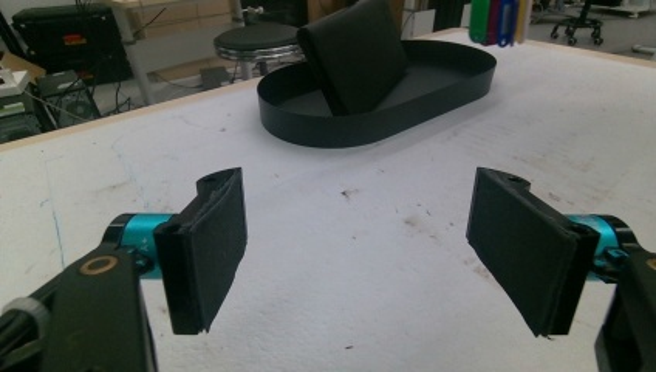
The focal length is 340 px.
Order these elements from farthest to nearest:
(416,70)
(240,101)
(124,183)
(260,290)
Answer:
1. (416,70)
2. (240,101)
3. (124,183)
4. (260,290)

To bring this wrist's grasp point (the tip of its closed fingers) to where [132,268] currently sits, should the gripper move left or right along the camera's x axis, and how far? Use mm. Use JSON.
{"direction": "left", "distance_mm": 47}

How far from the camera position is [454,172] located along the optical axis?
0.859 ft

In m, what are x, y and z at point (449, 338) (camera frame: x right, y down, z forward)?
(0.056, 0.071, 0.155)

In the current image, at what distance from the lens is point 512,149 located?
28.7 centimetres

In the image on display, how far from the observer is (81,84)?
137.2cm

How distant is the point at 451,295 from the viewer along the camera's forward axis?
17.4 cm

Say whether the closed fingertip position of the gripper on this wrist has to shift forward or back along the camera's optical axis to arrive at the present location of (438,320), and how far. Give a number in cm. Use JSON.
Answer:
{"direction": "forward", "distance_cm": 5.0}

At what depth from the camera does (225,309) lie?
0.172 meters

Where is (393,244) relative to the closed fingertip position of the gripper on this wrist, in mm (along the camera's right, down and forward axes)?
(30, 28, 90)

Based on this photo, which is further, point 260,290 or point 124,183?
point 124,183

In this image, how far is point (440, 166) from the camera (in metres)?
0.269

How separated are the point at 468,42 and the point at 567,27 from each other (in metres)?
3.264

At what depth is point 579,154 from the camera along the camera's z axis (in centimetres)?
27.8

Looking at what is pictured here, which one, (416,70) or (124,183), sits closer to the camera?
(124,183)

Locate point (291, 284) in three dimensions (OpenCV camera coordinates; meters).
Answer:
(-0.020, 0.053, 0.183)

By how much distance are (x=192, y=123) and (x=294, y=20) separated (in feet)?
9.116

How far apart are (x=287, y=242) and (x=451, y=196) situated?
120 millimetres

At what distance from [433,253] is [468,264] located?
0.019m

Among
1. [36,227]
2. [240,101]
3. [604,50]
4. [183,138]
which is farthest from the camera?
[604,50]

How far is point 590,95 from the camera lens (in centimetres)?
37.4

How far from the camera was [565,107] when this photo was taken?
35.1cm

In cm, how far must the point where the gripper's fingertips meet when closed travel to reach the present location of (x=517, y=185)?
4.8

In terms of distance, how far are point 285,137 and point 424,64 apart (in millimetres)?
270

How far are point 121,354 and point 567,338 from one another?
0.182 meters

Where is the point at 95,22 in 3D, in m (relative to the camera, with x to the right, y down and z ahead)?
(-1.410, -0.988, 2.014)

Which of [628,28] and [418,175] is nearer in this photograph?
[418,175]
